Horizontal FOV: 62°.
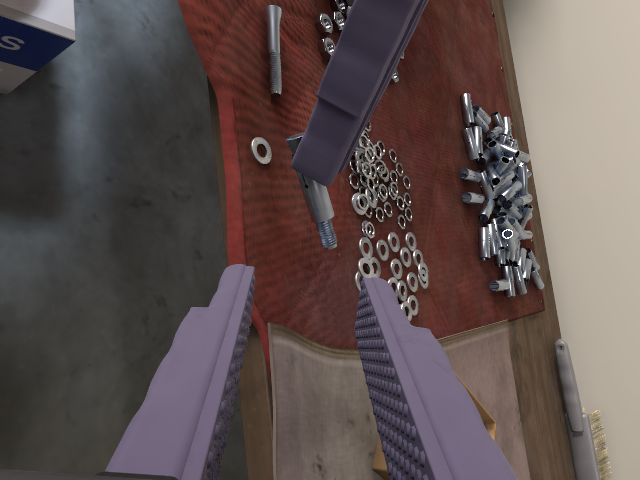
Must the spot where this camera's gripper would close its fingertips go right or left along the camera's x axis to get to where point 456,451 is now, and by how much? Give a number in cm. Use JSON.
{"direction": "right", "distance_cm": 3.2}

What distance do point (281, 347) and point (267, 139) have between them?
0.491 ft

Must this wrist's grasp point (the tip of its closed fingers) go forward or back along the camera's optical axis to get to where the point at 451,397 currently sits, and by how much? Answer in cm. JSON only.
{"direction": "back", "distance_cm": 8.3}

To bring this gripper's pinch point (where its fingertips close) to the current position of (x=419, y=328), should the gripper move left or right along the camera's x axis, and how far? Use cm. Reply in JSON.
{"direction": "right", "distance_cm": 3.6}

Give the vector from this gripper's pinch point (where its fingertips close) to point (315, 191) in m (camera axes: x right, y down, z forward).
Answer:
(0.003, -0.051, 0.097)

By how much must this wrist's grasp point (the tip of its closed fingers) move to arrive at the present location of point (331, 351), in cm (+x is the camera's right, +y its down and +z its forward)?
(1.4, 6.1, 19.5)

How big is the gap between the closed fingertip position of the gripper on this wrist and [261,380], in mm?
167

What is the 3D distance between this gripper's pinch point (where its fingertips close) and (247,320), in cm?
3.6

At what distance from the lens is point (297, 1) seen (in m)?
0.450

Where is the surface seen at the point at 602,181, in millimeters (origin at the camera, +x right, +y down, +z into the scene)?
(496, -103, 932)

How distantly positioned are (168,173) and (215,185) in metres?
0.125

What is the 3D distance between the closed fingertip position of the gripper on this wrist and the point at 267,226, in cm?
17.3

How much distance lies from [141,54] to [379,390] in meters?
1.091

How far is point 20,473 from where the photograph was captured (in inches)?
2.79

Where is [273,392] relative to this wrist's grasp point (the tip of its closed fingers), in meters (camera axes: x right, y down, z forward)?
(-0.025, 0.077, 0.142)

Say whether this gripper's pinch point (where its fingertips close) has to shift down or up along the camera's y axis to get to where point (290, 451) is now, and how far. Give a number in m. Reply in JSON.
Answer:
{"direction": "down", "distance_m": 0.118}

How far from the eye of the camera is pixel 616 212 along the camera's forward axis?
3.011ft

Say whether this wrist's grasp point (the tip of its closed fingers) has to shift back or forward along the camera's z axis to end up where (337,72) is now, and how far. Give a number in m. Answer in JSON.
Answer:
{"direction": "forward", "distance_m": 0.046}

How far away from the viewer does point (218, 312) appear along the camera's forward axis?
0.155 metres

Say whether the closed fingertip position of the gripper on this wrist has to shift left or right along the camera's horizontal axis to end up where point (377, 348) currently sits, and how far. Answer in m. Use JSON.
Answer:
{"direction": "right", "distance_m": 0.023}
